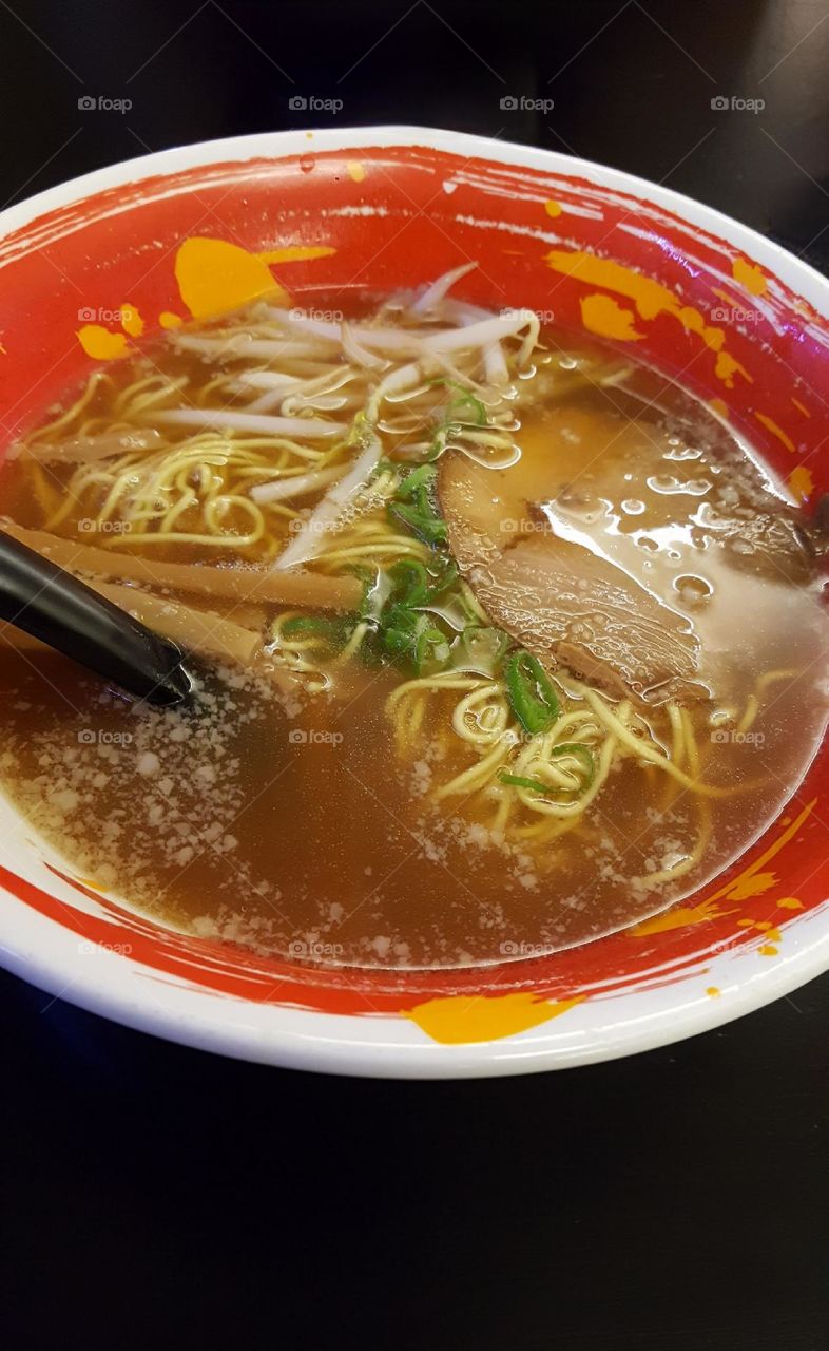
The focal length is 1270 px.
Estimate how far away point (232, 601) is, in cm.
30.5
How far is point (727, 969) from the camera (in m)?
0.215
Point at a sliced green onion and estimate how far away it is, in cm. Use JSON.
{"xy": [531, 693], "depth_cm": 29.0}
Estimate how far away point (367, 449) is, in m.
0.341
